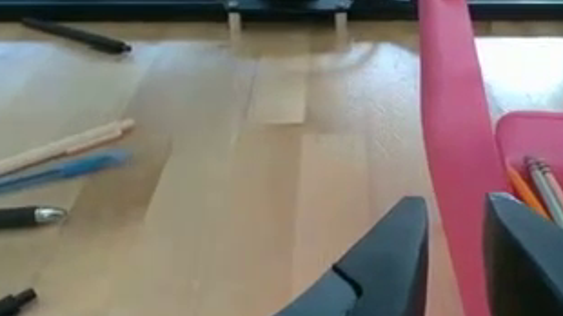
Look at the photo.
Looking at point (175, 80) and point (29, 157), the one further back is point (175, 80).
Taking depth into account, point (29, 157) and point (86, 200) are 0.064 meters apart.
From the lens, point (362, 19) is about 0.609 meters away.
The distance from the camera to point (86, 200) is 0.404 meters.
